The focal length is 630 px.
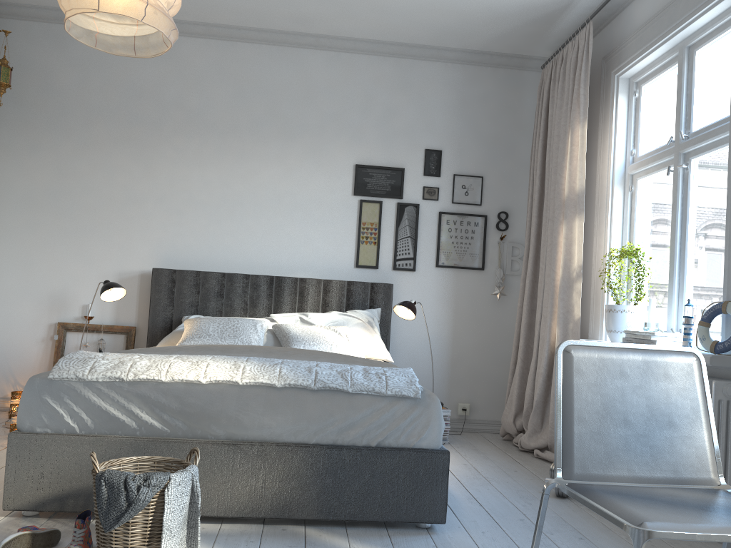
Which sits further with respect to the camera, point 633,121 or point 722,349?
point 633,121

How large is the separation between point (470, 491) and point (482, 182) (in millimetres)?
2497

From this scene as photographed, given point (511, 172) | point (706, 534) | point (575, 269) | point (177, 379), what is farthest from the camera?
point (511, 172)

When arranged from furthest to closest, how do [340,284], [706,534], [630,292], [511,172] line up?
[511,172] > [340,284] > [630,292] > [706,534]

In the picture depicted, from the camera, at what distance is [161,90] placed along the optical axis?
4.57m

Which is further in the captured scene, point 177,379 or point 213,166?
point 213,166

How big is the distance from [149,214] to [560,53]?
3.04 meters

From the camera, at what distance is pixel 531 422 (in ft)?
12.9

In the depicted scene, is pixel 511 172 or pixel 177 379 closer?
pixel 177 379

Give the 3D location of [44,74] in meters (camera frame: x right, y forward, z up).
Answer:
(-2.28, 4.50, 1.50)

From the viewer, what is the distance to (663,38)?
3320mm

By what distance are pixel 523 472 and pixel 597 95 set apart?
2.43 metres

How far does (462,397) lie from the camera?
185 inches

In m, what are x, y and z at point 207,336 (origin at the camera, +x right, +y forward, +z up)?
(-0.92, 3.69, -0.30)

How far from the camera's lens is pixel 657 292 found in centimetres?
347

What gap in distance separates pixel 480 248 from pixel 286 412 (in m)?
2.73

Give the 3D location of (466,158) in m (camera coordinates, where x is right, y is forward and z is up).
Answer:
(0.76, 4.76, 0.96)

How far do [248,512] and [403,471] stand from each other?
1.99 feet

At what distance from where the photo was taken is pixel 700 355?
5.71 feet

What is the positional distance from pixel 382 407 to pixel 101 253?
9.50ft

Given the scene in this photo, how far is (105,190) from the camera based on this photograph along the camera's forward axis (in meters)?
4.51

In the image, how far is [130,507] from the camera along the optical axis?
1832mm

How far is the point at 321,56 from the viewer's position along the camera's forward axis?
469 cm
